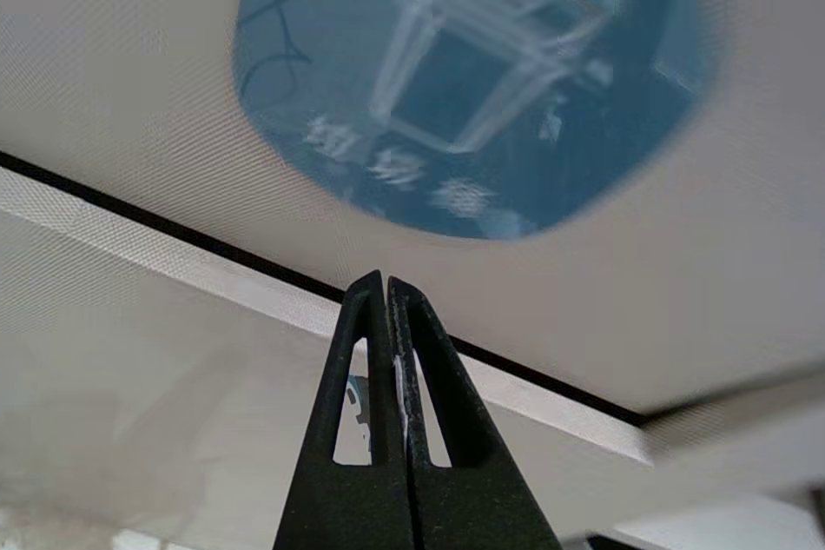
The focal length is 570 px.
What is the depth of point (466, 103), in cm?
11.6
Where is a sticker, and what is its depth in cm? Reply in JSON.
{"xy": [474, 104], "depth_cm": 11.6}
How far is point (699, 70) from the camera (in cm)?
10.1
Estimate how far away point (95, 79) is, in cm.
13.0
